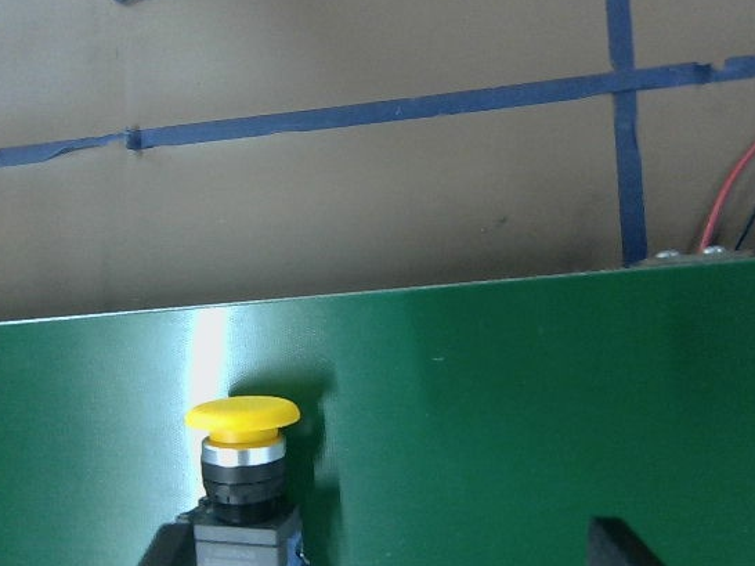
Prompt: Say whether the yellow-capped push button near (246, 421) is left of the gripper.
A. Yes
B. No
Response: A. Yes

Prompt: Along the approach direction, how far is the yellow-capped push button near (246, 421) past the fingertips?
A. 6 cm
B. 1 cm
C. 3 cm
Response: A. 6 cm

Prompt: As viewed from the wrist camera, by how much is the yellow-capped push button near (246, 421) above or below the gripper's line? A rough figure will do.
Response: up: 1 cm

